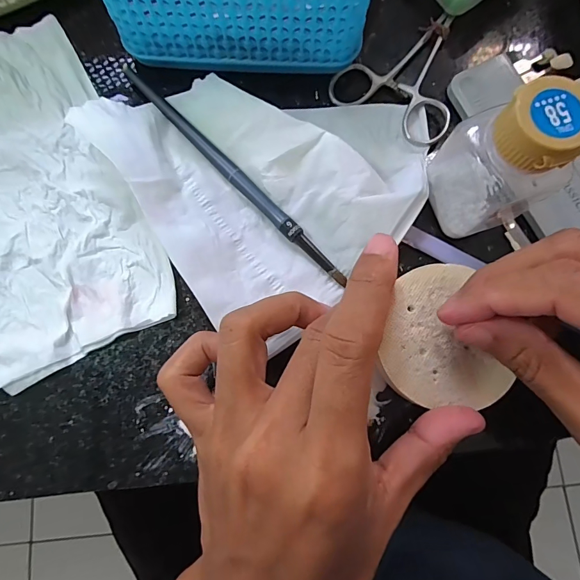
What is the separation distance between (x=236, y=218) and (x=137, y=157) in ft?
0.175

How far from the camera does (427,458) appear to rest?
15.5 centimetres

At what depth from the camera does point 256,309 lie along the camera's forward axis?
14.6 centimetres

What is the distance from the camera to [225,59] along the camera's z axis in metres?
0.203

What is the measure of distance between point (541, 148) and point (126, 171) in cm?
16.4

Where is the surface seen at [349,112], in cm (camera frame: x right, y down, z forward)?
(3.2, -9.6, 21.0)

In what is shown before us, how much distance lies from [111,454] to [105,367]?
0.040 meters

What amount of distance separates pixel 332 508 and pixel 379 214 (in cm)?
12.2

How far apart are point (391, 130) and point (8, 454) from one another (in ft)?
0.809

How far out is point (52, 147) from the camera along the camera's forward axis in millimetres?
204

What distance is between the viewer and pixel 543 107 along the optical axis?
0.444 ft

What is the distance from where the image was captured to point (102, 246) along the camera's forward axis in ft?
0.638

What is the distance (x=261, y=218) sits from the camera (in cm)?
19.9

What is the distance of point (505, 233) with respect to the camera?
0.657 ft

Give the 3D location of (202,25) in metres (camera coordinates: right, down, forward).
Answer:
(-0.042, -0.127, 0.186)

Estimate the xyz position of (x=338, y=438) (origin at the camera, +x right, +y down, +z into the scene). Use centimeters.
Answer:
(1.4, 4.4, 11.6)

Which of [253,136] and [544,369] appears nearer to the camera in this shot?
[544,369]

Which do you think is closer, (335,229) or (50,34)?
(335,229)

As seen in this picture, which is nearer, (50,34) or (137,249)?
(137,249)

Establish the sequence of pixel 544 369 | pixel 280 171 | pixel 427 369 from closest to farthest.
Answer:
pixel 544 369 < pixel 427 369 < pixel 280 171

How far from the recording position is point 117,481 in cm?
17.7

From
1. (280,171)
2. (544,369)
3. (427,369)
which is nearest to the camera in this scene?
(544,369)

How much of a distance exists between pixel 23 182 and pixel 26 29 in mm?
93
